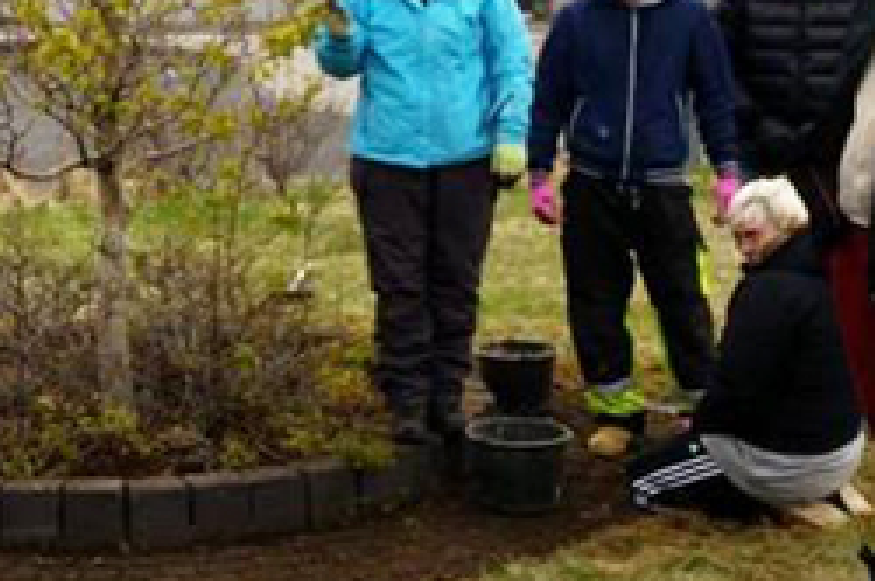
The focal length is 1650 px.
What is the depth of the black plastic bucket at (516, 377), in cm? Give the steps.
Endpoints: (477, 374), (555, 374)
Physical size: about 28.3 cm
Size in pixels = 555 - 477 = 78 px
Distance from the camera = focal length * physical size / size in pixels = 1650 * 28.3 / 78 = 598.7 cm
